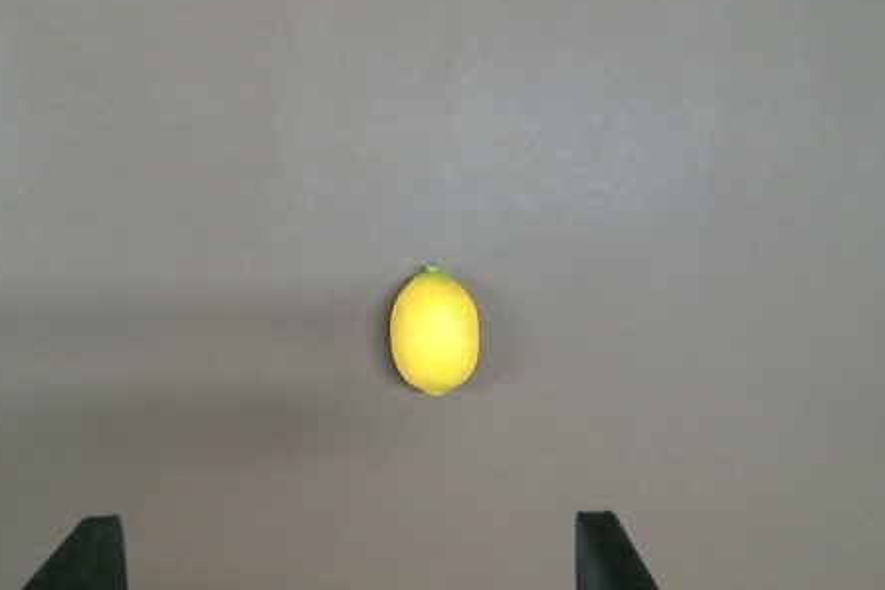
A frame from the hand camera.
To line up with the lemon, the gripper must shift right.
Depth-wise, along the approach, the lemon lies in front of the fingers by 368 mm.
